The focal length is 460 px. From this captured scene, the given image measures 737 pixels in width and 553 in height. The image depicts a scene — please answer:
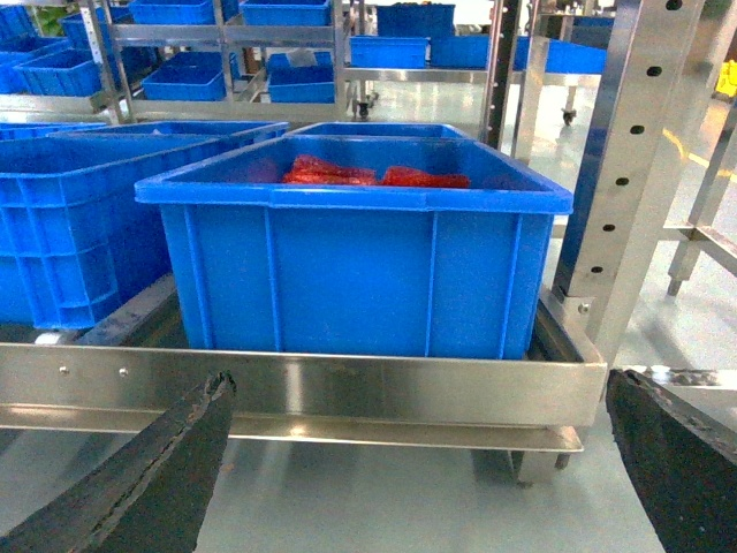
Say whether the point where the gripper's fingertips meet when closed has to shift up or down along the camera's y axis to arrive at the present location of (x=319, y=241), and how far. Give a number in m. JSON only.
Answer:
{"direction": "up", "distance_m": 0.062}

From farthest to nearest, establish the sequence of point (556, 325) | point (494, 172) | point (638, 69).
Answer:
1. point (494, 172)
2. point (556, 325)
3. point (638, 69)

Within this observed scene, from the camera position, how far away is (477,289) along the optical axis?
1.332 feet

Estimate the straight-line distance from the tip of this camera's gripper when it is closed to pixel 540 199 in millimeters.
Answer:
292

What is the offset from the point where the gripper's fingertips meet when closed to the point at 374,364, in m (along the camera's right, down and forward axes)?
(-0.010, 0.047, 0.320)

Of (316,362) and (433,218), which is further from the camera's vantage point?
(316,362)

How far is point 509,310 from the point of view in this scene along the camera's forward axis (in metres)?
0.42

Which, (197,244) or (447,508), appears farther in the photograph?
(447,508)

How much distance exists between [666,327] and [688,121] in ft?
2.63

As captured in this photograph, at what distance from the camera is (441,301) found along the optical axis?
1.351 feet

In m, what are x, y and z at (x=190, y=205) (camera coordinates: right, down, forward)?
(-0.153, -0.068, 0.381)

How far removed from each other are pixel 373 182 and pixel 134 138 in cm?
44.1

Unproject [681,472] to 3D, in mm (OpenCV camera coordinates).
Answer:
(53, 32, 79)

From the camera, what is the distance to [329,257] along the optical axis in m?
0.40

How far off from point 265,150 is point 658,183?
20.58 inches

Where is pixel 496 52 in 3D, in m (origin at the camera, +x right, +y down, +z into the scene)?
(0.257, -0.503, 0.979)

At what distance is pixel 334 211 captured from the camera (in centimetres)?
37.4

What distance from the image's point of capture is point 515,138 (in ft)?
3.29

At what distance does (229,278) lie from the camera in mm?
416

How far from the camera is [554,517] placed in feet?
2.27

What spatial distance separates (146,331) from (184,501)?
0.47 m

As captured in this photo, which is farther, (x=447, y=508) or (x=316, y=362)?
(x=447, y=508)

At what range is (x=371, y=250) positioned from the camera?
1.285 ft

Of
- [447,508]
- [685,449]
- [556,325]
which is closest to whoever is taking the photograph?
[685,449]

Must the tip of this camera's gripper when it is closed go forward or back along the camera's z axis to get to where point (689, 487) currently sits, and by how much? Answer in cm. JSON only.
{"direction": "back", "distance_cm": 2.3}

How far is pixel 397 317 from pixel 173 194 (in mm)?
215

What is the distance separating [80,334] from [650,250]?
2.152 ft
